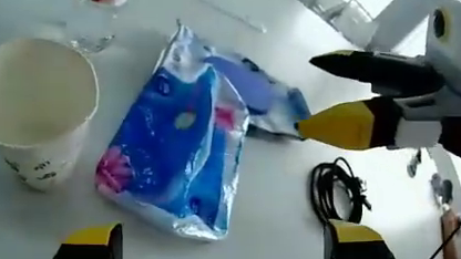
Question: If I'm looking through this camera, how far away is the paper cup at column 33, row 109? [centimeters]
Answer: ~11.9 centimeters.

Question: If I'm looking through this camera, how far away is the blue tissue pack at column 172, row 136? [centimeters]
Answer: ~17.9 centimeters.

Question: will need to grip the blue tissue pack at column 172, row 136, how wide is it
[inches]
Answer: ~4.2 inches.

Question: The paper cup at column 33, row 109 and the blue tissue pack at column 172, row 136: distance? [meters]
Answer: ~0.106 meters.

